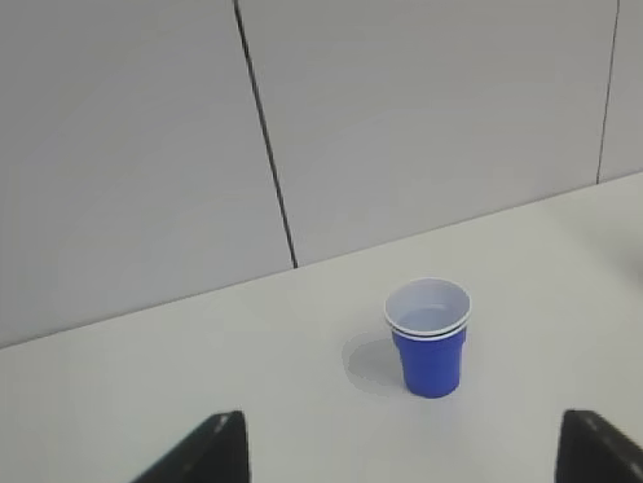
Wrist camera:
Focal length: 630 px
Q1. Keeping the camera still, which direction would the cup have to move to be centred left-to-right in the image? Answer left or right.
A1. Left

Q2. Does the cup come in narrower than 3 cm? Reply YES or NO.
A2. NO

